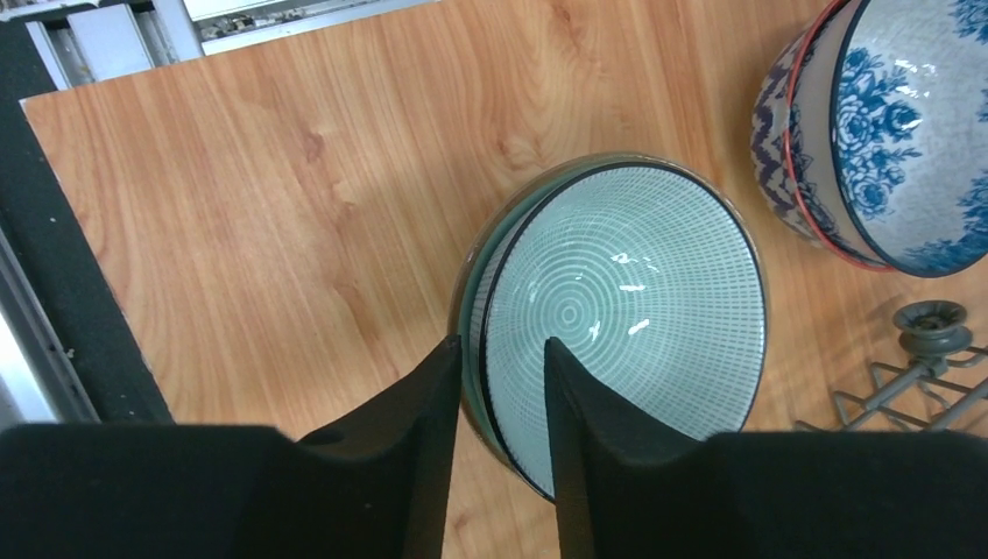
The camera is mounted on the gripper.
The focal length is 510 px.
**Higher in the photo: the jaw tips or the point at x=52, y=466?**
The jaw tips

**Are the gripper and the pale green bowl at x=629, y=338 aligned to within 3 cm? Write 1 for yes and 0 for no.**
0

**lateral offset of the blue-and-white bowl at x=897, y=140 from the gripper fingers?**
Right: 18.2 cm

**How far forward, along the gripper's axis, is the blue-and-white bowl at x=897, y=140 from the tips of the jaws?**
12.2 cm

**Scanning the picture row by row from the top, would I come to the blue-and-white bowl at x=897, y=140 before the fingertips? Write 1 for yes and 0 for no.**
1

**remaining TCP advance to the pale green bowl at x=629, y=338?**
2.8 cm

